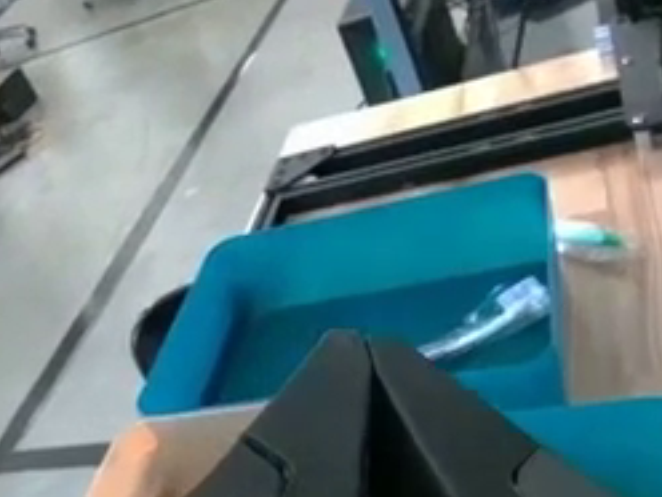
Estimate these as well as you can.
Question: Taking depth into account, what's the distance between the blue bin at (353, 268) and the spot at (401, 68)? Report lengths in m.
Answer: 1.28 m

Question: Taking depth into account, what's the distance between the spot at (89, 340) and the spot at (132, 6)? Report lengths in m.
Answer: 3.76 m

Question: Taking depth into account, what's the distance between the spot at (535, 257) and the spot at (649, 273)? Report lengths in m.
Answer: 0.08 m

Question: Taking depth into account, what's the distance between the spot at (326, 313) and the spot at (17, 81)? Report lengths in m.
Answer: 4.67 m

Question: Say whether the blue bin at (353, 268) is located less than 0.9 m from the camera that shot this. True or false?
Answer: True

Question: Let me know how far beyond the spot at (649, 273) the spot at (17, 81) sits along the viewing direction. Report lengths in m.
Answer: 4.28 m

